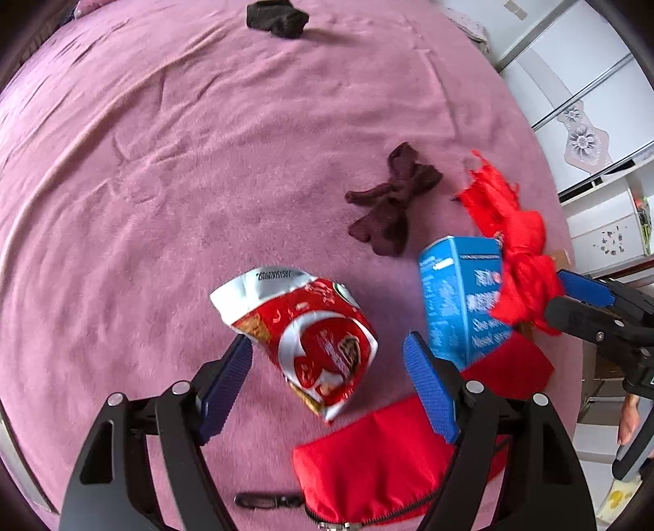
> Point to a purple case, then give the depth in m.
I can't tell, because I don't see any purple case.
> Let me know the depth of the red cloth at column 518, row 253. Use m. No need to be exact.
0.14m
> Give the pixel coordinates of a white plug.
No white plug in view, so I can't say.
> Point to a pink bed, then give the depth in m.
column 204, row 163, 0.15m
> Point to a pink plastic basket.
I don't see the pink plastic basket anywhere in the frame.
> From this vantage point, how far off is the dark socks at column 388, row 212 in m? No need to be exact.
0.16m
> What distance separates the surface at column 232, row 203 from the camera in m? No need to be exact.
0.15m
